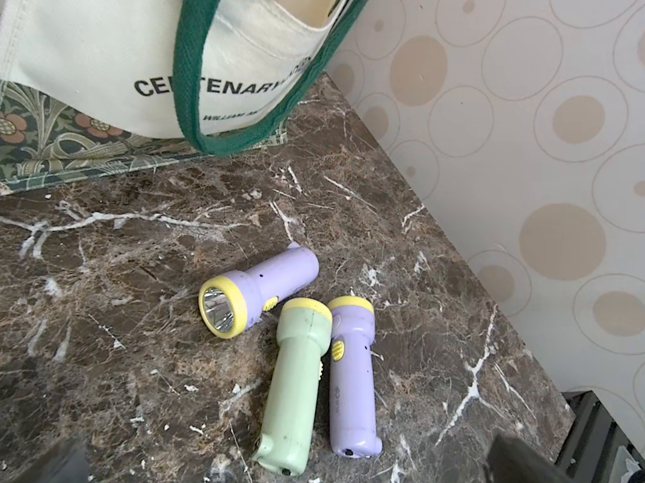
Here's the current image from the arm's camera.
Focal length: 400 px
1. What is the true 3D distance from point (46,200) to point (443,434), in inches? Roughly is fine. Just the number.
16
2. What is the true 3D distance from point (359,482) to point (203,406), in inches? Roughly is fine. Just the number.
5
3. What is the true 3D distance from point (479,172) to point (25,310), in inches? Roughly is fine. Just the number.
24
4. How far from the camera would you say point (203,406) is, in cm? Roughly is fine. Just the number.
29
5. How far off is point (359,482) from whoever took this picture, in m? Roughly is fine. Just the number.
0.33
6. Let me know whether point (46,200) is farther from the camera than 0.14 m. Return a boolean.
true
